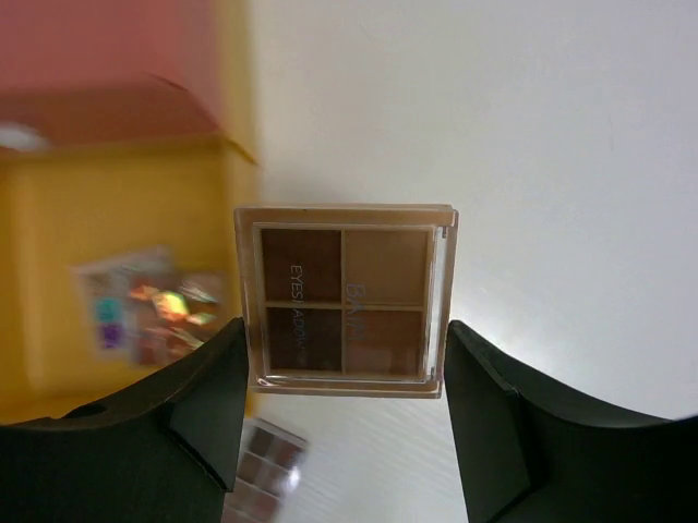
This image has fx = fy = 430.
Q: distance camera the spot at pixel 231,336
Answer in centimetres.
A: Roughly 12.5cm.
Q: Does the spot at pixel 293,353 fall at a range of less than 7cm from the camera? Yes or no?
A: No
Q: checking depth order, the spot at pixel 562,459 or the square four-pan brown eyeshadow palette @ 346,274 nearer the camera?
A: I'd say the spot at pixel 562,459.
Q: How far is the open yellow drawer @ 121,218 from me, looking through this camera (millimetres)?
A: It's roughly 303mm from the lens.
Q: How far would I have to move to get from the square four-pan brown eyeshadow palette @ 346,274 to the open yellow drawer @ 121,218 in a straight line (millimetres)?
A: I'd say 243mm.
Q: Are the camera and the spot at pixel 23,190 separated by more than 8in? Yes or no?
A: Yes
